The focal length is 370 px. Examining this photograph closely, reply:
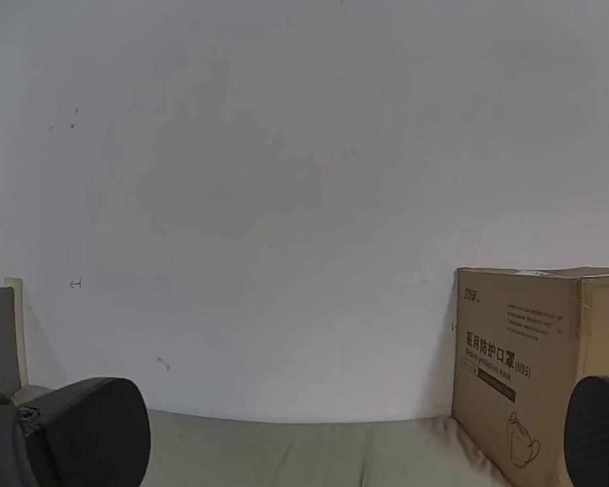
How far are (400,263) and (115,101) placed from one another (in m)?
1.12

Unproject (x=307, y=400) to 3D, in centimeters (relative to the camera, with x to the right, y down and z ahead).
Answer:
(0.0, 49.9, 112.1)

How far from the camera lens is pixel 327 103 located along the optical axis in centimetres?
115.8

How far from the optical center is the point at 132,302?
113.8cm

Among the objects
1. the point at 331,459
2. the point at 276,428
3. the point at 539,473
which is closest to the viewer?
the point at 539,473

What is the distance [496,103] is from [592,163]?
0.48m

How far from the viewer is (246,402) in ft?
3.68

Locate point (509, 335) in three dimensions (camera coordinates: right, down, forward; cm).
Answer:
(47.6, 23.0, 77.4)

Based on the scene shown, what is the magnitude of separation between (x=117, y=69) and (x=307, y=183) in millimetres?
831

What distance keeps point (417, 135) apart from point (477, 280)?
51.3cm

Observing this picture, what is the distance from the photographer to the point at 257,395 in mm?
1123

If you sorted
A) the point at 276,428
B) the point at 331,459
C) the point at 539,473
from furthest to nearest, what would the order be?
the point at 276,428, the point at 331,459, the point at 539,473

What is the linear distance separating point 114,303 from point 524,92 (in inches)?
64.41

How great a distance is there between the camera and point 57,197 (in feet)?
3.78

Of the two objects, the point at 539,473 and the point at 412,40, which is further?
the point at 412,40

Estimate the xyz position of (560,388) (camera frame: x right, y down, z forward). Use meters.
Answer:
(0.466, 0.288, 0.556)

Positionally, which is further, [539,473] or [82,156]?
[82,156]

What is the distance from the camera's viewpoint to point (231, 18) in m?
1.17

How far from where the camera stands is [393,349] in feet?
3.70

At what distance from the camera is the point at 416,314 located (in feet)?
3.71

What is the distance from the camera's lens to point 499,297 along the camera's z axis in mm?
836

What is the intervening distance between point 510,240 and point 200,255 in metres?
1.02
